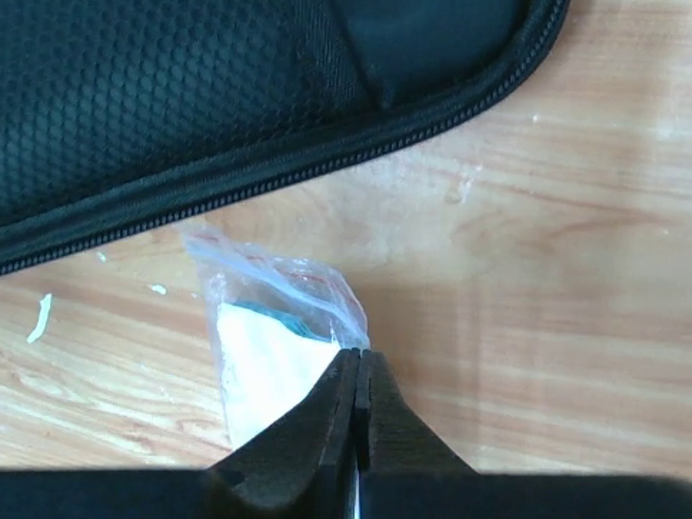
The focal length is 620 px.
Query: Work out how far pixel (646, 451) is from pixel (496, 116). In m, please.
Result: 0.108
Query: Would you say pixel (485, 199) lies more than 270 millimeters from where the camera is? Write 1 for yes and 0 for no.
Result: 0
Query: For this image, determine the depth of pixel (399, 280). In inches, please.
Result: 7.4
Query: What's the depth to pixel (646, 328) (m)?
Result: 0.161
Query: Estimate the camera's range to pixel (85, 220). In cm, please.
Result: 15.4
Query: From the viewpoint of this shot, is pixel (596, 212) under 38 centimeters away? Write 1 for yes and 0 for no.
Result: 1
